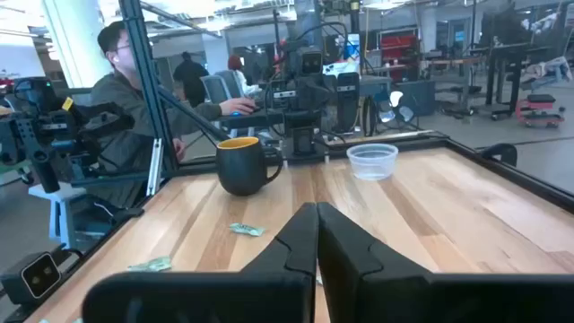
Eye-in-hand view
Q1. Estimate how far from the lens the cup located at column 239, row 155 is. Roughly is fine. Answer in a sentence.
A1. The depth is 0.58 m.

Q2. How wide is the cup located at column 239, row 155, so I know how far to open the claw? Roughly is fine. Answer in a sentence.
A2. I'd put it at 0.12 m.

